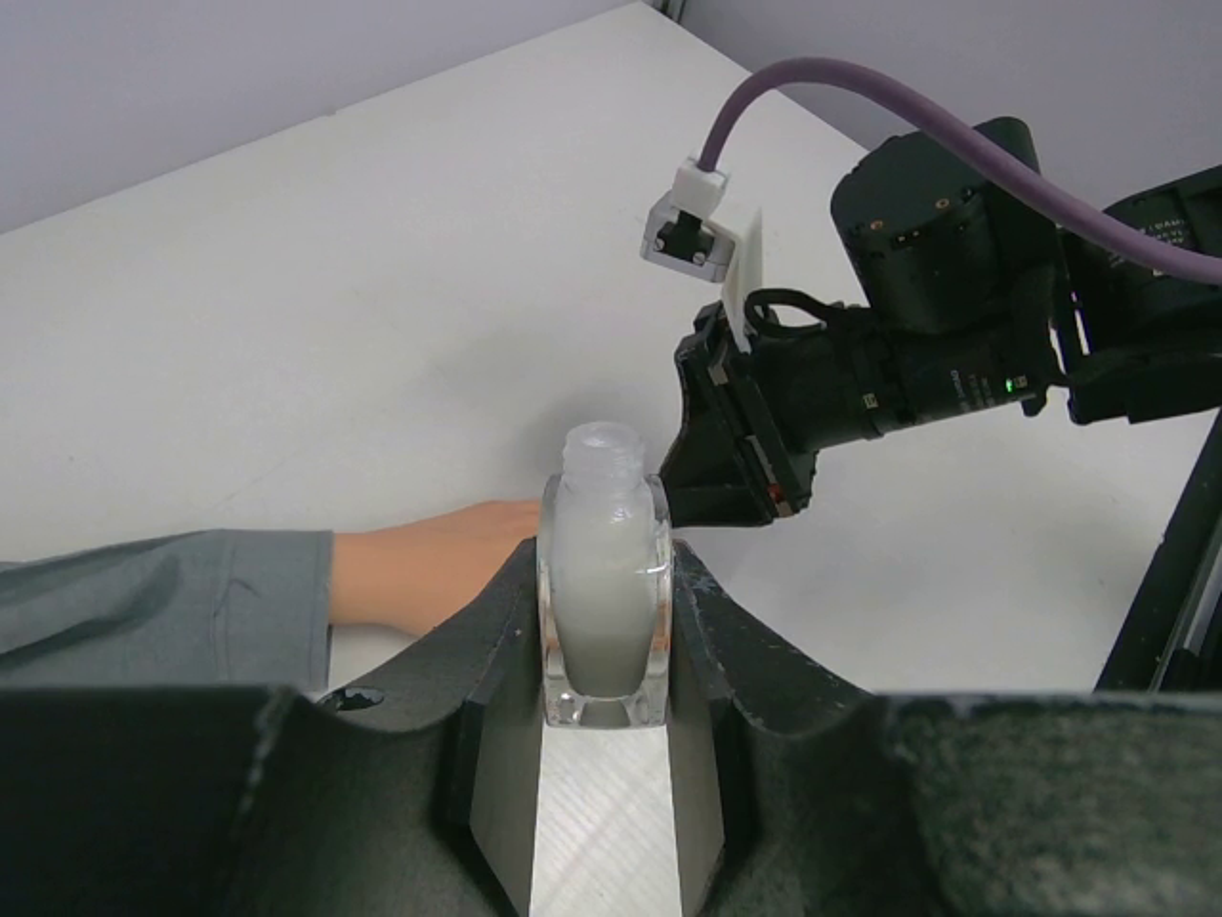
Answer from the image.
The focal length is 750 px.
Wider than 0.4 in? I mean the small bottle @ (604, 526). Yes.
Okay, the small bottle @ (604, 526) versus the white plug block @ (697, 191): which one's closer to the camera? Looking at the small bottle @ (604, 526) and the white plug block @ (697, 191), the camera sits closer to the small bottle.
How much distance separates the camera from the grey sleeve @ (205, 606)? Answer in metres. The range from the camera to the grey sleeve @ (205, 606) is 0.33 m.
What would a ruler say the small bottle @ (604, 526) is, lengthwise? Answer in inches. Taking its longest dimension, the small bottle @ (604, 526) measures about 2 in.
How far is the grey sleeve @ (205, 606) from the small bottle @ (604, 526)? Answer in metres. The small bottle @ (604, 526) lies at a distance from the grey sleeve @ (205, 606) of about 0.29 m.
